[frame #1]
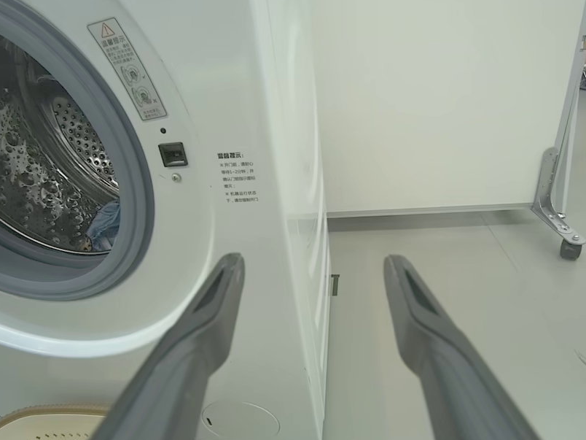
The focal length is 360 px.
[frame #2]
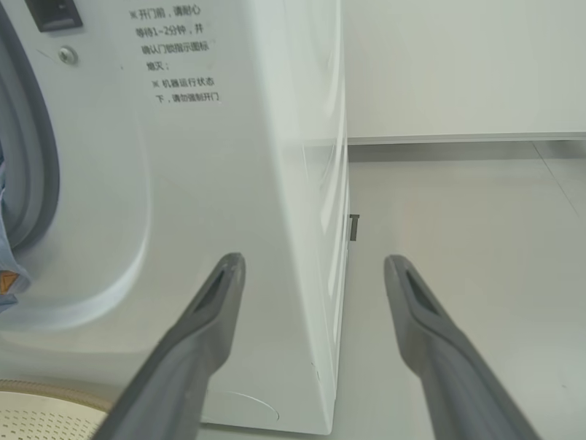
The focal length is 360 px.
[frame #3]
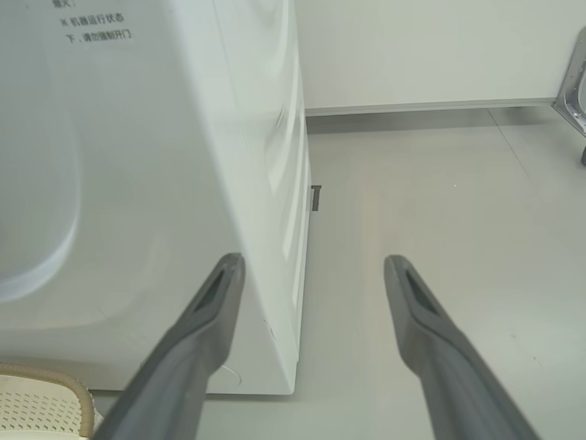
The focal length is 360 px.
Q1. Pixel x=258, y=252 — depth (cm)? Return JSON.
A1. {"result_cm": 28.0}

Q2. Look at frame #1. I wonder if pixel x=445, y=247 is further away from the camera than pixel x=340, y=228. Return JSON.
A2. {"result": false}

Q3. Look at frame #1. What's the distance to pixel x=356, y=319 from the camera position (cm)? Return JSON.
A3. {"result_cm": 77.1}

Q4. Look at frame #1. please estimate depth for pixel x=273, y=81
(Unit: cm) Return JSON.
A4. {"result_cm": 30.2}

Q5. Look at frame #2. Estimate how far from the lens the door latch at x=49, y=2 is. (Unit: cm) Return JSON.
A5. {"result_cm": 16.0}

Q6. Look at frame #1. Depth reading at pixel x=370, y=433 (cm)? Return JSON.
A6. {"result_cm": 54.9}

